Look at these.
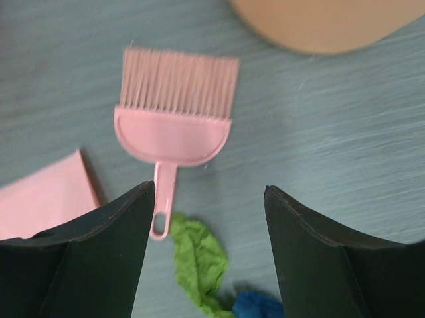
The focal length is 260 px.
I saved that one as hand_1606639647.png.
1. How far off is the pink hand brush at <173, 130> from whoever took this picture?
Roughly 0.269 metres
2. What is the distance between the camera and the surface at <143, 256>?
Roughly 0.128 metres
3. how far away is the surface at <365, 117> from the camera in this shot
Roughly 0.263 metres
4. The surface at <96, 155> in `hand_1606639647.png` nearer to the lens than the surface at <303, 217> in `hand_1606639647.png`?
Nope
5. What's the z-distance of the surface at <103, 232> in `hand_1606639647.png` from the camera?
Roughly 0.081 metres
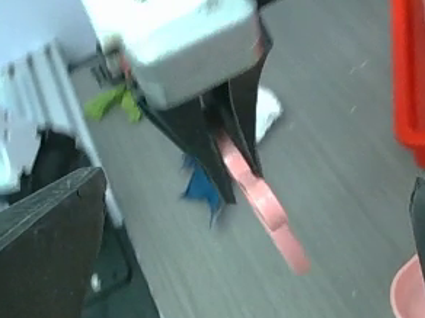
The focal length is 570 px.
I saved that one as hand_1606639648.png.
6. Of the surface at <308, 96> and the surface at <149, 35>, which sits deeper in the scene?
The surface at <308, 96>
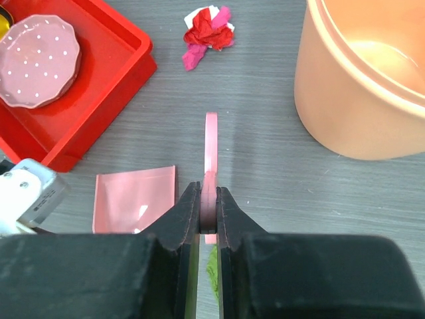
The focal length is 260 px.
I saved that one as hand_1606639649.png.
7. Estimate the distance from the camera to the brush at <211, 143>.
Roughly 0.193 metres
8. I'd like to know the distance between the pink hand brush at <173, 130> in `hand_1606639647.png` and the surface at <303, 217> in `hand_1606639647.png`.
Roughly 0.196 metres
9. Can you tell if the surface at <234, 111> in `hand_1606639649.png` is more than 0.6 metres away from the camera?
Nope
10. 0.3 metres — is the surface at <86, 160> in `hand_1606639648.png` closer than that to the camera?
Nope
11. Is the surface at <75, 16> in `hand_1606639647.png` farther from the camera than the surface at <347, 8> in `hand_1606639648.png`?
Nope
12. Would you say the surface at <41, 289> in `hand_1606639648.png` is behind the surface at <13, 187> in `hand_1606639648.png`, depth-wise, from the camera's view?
Nope
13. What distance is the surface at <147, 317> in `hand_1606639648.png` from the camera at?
Roughly 0.590 metres
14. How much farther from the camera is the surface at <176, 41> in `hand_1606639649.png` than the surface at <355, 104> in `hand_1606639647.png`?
0.213 metres
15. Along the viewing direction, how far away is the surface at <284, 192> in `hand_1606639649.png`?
Roughly 0.400 metres
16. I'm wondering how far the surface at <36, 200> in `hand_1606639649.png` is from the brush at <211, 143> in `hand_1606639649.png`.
Roughly 0.137 metres
